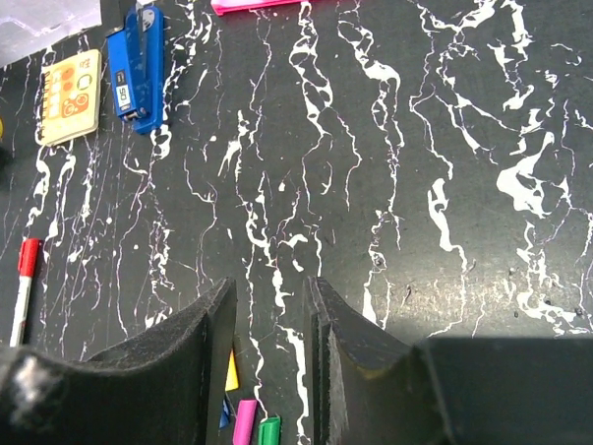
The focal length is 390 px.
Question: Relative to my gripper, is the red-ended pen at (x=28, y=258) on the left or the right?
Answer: Left.

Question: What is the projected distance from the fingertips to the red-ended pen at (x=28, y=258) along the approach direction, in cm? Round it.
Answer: 17 cm.

